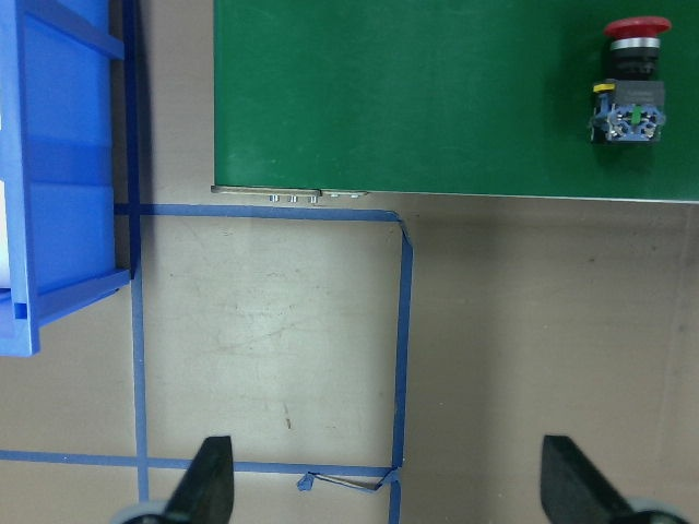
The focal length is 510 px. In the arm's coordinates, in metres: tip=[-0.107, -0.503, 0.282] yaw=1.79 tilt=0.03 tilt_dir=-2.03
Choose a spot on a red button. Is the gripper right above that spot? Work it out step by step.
Red button: pixel (639, 26)
Spot straight below the gripper: (375, 296)
Gap right in the image ~ 0.170 m
Gap up in the image ~ 0.188 m
Image right, in the arm's axes = (cos(yaw), sin(yaw)) = (cos(1.79), sin(1.79)) = (-0.217, 0.976)
Image up, in the arm's axes = (-sin(yaw), cos(yaw)) = (-0.976, -0.217)
Move = gap right * image right + gap up * image up = 0.170 * (-0.217, 0.976) + 0.188 * (-0.976, -0.217) = (-0.220, 0.125) m
New position = tip + move = (-0.107, -0.503) + (-0.220, 0.125) = (-0.327, -0.378) m
Distance to move = sqrt((-0.220)**2 + 0.125**2) = 0.253 m
Lined up (within 0.02 m)? 0.253 >= 0.02, so no
